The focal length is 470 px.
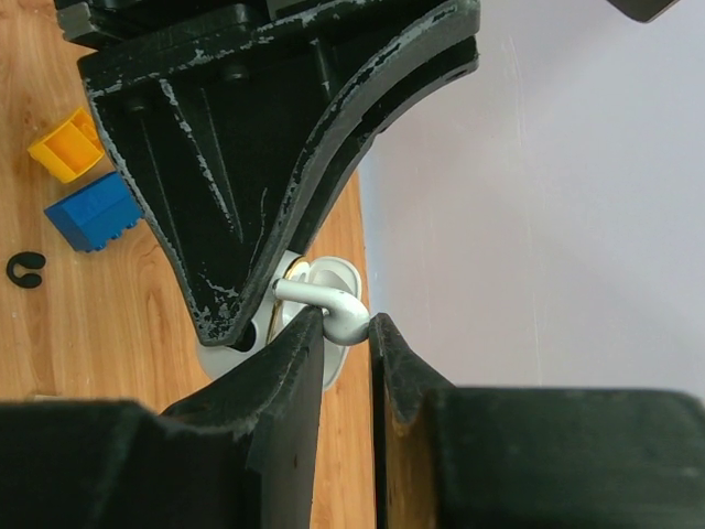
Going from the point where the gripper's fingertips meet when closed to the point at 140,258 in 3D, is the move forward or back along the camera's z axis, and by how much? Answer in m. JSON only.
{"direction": "forward", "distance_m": 0.272}

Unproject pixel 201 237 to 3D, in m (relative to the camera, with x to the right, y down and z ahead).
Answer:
(-0.044, -0.008, 0.140)

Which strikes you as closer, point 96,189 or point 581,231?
point 96,189

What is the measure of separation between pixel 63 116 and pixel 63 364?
7.67 inches

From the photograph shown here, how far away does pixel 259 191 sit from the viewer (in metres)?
0.131

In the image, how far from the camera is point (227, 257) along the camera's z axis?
13.9 cm

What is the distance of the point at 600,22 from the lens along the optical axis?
537 mm

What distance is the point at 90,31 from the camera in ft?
0.360

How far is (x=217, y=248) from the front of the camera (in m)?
0.139

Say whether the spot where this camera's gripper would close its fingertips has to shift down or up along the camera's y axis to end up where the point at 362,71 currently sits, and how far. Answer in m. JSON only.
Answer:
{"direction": "up", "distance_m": 0.060}

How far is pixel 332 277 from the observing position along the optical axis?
0.525ft

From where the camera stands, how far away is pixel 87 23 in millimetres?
109

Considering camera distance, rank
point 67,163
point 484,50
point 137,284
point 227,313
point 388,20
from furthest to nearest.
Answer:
point 484,50
point 137,284
point 67,163
point 227,313
point 388,20

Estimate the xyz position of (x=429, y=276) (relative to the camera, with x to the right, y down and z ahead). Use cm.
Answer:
(10.9, 1.6, 67.0)

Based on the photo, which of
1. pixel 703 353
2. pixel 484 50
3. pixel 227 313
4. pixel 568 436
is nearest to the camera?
pixel 568 436

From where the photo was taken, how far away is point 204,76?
0.119 m

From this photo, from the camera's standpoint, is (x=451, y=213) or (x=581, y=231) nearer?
(x=581, y=231)

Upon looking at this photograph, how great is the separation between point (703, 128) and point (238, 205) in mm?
549

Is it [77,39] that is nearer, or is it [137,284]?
[77,39]

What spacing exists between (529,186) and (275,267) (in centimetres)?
51.9

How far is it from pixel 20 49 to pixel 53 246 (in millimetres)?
149

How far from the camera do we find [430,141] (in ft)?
2.178

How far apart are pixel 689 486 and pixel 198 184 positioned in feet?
0.421

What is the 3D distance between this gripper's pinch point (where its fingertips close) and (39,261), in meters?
0.305

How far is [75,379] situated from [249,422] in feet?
1.230

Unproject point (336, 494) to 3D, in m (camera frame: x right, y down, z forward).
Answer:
(-0.020, 0.300, 0.617)

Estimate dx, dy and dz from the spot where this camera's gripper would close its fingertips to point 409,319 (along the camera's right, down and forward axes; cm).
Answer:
(8.5, 6.3, 54.1)
